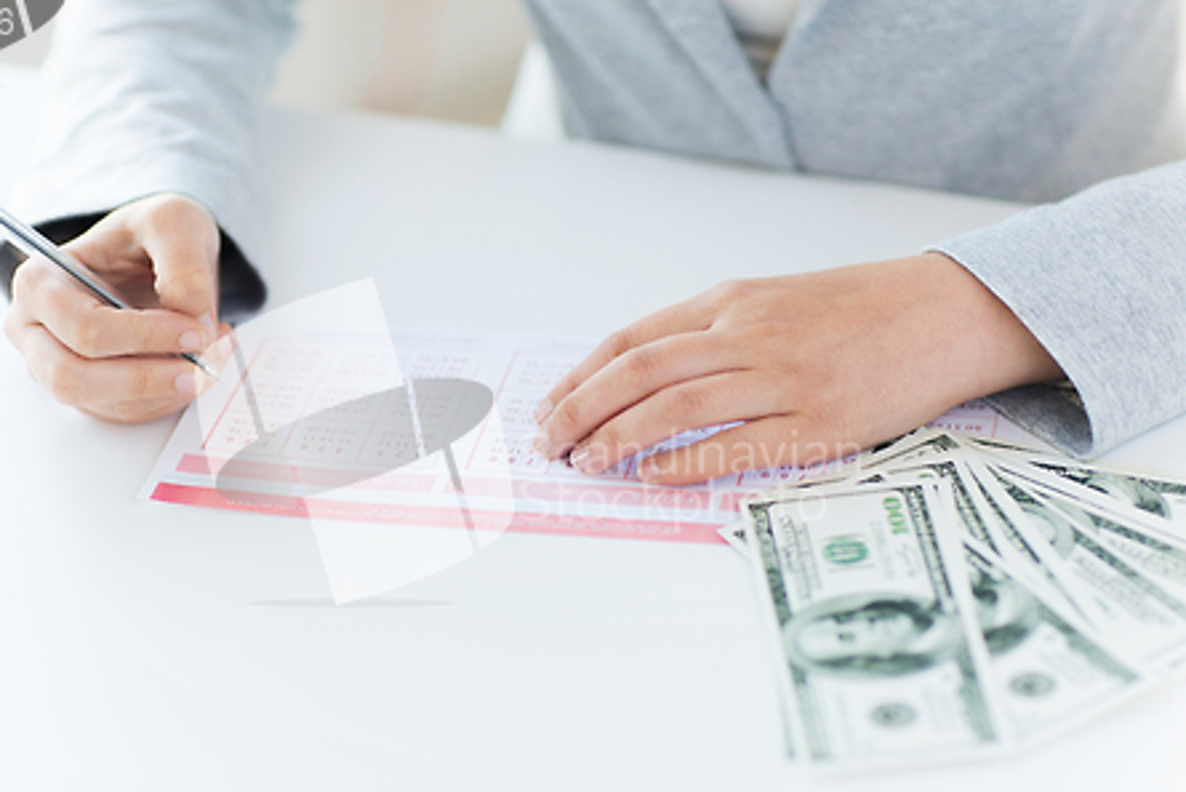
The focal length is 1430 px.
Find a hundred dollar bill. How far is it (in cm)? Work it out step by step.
Position in the image: (872, 628)
Edge pixels: (824, 497), (923, 758)
Span in pixels = √((923 − 824)² + (758 − 497)²) = 279 px
True span ≈ 9.6 cm
Depth = focal length × true span ÷ span in pixels = 1430 × 9.6 ÷ 279 = 49.2 cm
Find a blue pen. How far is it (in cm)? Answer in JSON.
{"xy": [25, 236], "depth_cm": 56.7}
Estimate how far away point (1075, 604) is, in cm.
49.0
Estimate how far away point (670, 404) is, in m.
0.554
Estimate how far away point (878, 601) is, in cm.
49.8
